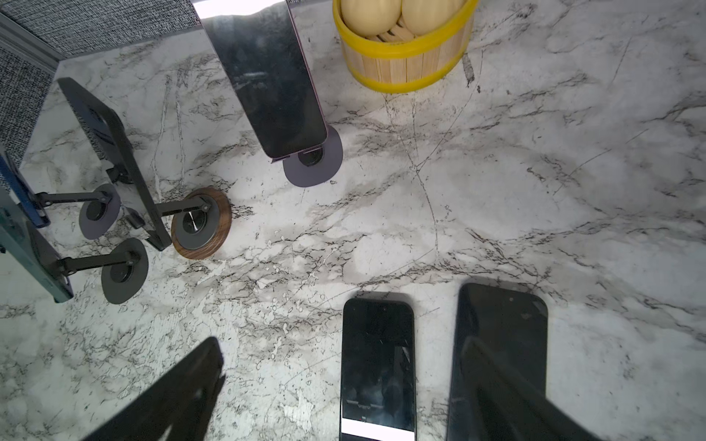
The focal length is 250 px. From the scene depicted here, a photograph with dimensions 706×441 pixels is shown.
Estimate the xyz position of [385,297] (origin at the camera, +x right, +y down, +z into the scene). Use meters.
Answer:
(0.044, 0.083, 0.264)

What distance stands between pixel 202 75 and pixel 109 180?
23.1 cm

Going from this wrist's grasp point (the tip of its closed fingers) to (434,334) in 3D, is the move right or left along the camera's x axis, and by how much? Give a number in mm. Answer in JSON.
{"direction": "right", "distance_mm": 90}

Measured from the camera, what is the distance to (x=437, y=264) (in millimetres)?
259

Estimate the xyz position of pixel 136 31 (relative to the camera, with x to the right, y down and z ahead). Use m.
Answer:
(-0.415, -0.341, 0.493)

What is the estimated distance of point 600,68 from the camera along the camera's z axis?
0.865 feet

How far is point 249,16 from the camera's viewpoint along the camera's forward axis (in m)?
0.197

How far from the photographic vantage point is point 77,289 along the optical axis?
378 mm

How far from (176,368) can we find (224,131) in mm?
368

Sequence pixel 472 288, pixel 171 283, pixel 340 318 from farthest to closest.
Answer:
1. pixel 171 283
2. pixel 340 318
3. pixel 472 288

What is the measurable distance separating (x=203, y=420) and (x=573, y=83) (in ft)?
1.315

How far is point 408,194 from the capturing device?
0.284 metres

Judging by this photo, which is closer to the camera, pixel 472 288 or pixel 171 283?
pixel 472 288

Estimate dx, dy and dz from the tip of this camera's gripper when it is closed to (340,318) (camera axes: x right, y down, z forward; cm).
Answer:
(-0.5, 5.6, 17.5)

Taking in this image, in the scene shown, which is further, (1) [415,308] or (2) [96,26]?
(2) [96,26]

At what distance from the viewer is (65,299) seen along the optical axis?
28.6 centimetres

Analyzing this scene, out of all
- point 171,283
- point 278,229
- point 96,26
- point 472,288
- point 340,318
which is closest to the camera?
point 472,288

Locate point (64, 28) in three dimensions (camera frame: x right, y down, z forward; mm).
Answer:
(-583, -361, 514)

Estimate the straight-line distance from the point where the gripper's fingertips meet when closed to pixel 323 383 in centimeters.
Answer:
20.1

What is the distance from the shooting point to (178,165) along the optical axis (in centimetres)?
38.7

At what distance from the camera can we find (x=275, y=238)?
31.3cm

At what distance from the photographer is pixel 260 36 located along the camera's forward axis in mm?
205

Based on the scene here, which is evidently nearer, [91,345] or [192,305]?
[192,305]

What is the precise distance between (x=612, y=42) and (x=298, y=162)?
0.375m

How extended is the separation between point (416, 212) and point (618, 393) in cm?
21.2

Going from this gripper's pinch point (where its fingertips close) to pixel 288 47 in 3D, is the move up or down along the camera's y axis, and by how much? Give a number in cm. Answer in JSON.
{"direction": "up", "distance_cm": 18.3}

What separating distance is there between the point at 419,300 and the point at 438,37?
253 mm
